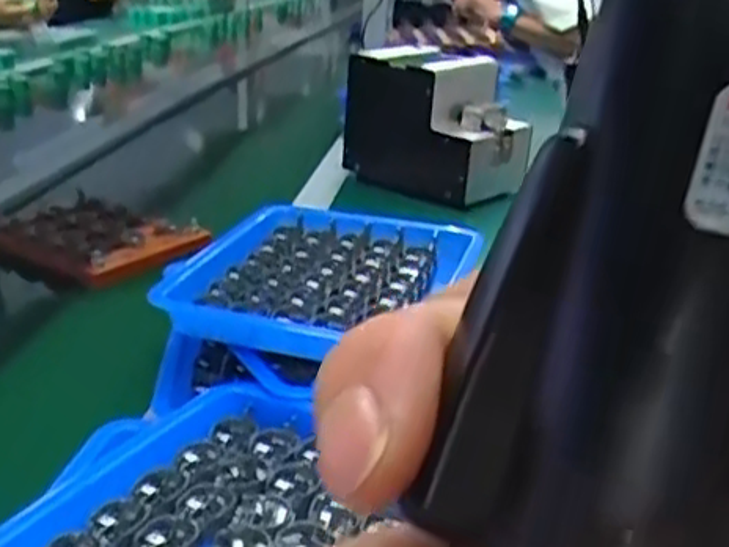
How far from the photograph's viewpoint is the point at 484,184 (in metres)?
1.058

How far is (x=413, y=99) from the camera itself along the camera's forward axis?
104.3 cm

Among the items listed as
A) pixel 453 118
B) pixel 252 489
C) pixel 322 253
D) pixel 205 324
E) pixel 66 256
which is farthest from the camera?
pixel 453 118

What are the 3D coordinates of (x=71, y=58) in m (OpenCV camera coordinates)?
(-0.597, -0.437, 1.843)

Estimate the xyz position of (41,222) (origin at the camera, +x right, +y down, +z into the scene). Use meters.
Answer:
(-0.319, -0.051, 0.893)

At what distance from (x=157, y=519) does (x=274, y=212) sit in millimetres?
321

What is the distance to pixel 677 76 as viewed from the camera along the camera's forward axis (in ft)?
0.489

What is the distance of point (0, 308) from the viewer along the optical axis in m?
1.602

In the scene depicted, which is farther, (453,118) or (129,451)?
(453,118)

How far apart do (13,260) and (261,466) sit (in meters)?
0.553

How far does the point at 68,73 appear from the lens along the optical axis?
1.803m

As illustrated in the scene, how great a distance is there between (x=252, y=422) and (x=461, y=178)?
60.7cm

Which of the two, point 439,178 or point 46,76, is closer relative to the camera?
point 439,178

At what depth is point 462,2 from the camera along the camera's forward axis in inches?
84.37

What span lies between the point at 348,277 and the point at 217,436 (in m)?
0.169

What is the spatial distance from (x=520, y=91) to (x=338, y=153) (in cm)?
57.3

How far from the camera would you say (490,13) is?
6.843 feet

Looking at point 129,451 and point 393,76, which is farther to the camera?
point 393,76

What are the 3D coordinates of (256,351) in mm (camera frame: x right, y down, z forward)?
(-63, 46, 536)

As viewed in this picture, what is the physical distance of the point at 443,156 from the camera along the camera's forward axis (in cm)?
104.7

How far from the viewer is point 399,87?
104.4 cm

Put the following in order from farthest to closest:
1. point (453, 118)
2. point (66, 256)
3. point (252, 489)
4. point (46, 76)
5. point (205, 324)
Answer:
point (46, 76) → point (453, 118) → point (66, 256) → point (205, 324) → point (252, 489)

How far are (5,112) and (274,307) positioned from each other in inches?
43.76
